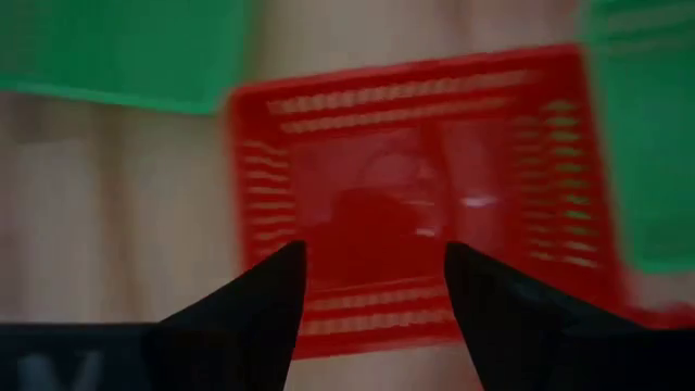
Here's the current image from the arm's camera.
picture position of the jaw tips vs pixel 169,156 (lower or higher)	lower
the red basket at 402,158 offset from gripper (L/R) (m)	right 0.02
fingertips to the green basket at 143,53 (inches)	8
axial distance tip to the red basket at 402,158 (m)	0.10
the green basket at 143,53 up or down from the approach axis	up
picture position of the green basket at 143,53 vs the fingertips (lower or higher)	higher
